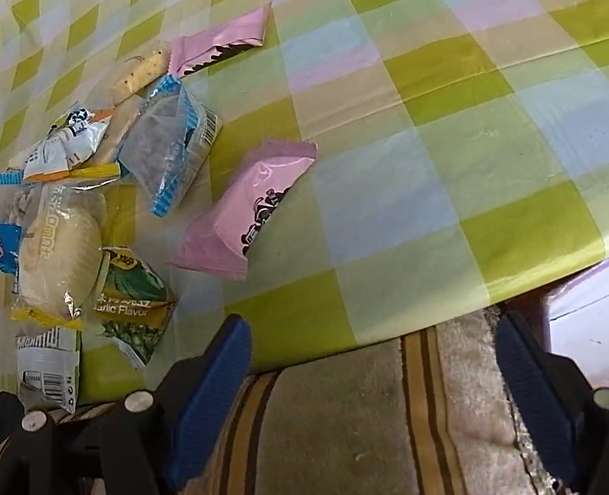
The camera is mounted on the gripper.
The real-world distance between the spot at pixel (590, 330) and the spot at pixel (407, 53) is approximately 0.226 m.
The spot at pixel (447, 439) is at a depth of 0.121 m.
The camera's distance to the spot at pixel (384, 437) comes out to 0.122 m.
The spot at pixel (401, 231) and the spot at pixel (384, 437) are 0.085 m apart.
Depth comparison of the spot at pixel (590, 330) and the spot at pixel (401, 231): the farther is the spot at pixel (590, 330).
